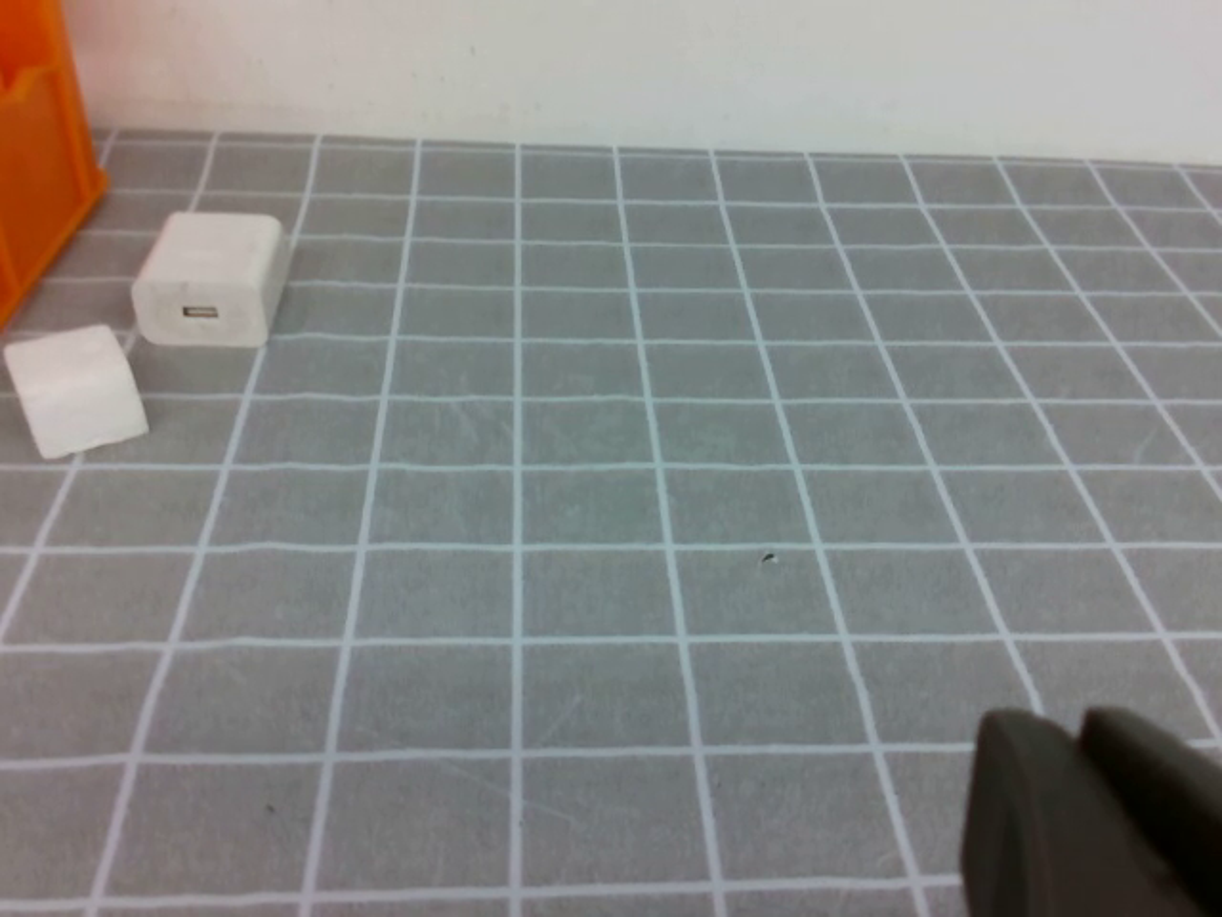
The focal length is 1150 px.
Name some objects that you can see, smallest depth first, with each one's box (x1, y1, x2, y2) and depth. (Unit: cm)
- white cube: [4, 325, 149, 458]; 36.6 cm
- white cube: [132, 212, 292, 348]; 41.1 cm
- orange plastic object: [0, 0, 107, 327]; 45.0 cm

